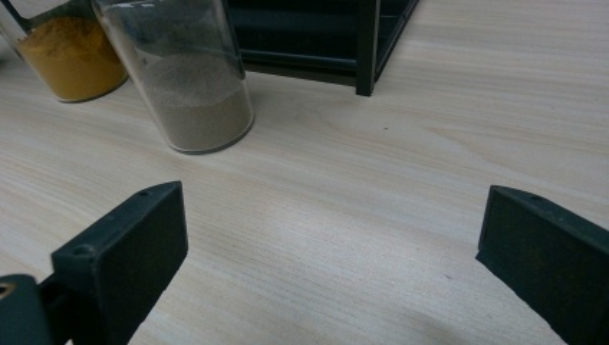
Question: Answer this for the image: the surface at (x=62, y=239) closer to the camera than the surface at (x=385, y=15)?
A) No B) Yes
Answer: B

Question: Answer this for the image: the surface at (x=414, y=45) closer to the camera than the surface at (x=425, y=189)?
A) No B) Yes
Answer: A

Question: Answer this for the image: the surface at (x=546, y=171) closer to the camera than the surface at (x=359, y=65)?
A) Yes B) No
Answer: A

